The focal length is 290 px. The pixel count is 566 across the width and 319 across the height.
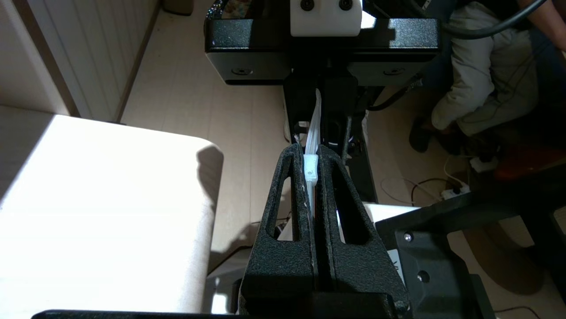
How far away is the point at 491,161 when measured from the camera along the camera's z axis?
5.230 ft

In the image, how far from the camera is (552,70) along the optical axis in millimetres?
1173

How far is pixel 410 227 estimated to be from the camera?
0.698 ft

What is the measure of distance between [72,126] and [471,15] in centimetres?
157.6

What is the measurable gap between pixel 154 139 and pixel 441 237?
1.116ft

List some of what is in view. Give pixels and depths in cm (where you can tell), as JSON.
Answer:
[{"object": "seated person", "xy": [481, 66], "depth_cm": 124.5}, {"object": "small clear slider", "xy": [311, 167]}, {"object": "table", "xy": [110, 212], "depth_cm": 31.1}]

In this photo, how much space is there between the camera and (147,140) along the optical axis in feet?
1.218

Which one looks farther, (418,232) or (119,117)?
(119,117)

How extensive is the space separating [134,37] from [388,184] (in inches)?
54.73

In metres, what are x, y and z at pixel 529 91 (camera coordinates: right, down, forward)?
(1.062, -0.317, 1.215)

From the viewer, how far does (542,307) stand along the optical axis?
1301 mm

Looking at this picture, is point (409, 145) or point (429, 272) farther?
point (409, 145)

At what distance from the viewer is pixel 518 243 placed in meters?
1.316

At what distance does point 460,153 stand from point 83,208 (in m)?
1.852

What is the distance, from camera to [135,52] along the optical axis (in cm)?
135.0

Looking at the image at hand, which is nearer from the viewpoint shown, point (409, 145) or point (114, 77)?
point (114, 77)

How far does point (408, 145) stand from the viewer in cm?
161.4

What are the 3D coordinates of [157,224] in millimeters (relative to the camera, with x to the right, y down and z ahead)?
(-138, 65, 319)
